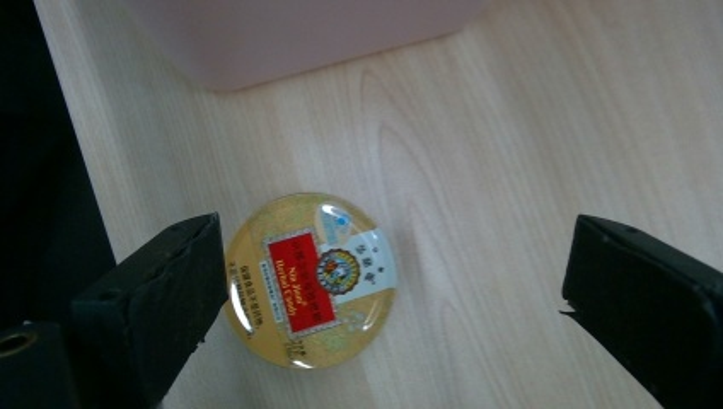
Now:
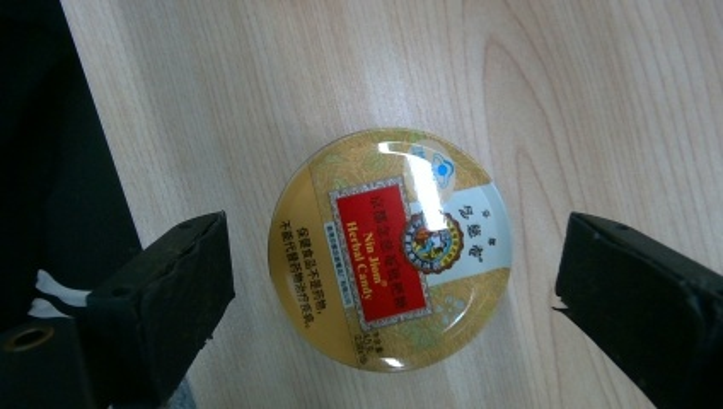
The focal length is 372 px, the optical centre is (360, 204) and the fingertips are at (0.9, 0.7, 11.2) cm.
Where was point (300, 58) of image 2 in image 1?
[246, 144]
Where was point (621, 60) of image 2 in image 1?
[477, 135]
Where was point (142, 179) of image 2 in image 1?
[126, 236]
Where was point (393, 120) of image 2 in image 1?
[314, 185]
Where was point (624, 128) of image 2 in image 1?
[485, 183]
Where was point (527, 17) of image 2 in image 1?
[408, 109]
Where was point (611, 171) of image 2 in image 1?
[478, 214]
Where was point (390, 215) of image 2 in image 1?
[306, 254]
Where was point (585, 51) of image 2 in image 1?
[451, 131]
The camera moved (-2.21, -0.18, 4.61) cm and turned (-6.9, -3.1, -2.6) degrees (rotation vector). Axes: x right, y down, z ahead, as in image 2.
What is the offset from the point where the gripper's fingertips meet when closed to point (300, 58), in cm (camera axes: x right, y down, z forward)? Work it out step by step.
Same point in image 1: (246, 144)
Lens distortion: small
Corrected for the turn = (246, 144) rotated by (6.9, 3.1, 2.6) degrees = (269, 93)
Disparity in y = 93 - 58 = 35 px
Pixels from centre = 93 - 204 = -111 px
Depth = (focal length * move down - pixels from centre * move ahead) / disparity = (372 * (-0.18) - (-111) * 4.61) / 35 = (-66.96 - (-511.71)) / 35 = 444.75 / 35 = 12.7 cm
Right of the camera = (x - centre x) * depth / focal length = (300 - 360) * 12.7 / 372 = -2.0 cm
Down from the camera = (y - centre y) * depth / focal length = (58 - 204) * 12.7 / 372 = -5.0 cm
Offset = (right, down, depth) - fingertips = (-2.0, -5.0, 12.7) - (0.9, 0.7, 11.2) = (-2.9, -5.7, 1.5) cm
Is that point where the fingertips would close? no
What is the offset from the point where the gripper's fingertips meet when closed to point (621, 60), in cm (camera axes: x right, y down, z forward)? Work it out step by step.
Same point in image 1: (477, 135)
Lens distortion: small
Corrected for the turn = (477, 135) rotated by (6.9, 3.1, 2.6) degrees = (508, 92)
Disparity in x = 508 - 621 = -113 px
Pixels from centre = 508 - 360 = 148 px
Depth = (focal length * move right - pixels from centre * move ahead) / disparity = (372 * (-2.21) - 148 * 4.61) / (-113) = (-822.12 - 682.28) / (-113) = -1504.4 / (-113) = 13.3 cm
Right of the camera = (x - centre x) * depth / focal length = (621 - 360) * 13.3 / 372 = 9.3 cm
Down from the camera = (y - centre y) * depth / focal length = (60 - 204) * 13.3 / 372 = -5.1 cm
Offset = (right, down, depth) - fingertips = (9.3, -5.1, 13.3) - (0.9, 0.7, 11.2) = (8.4, -5.8, 2.1) cm
Is that point where the fingertips would close? no
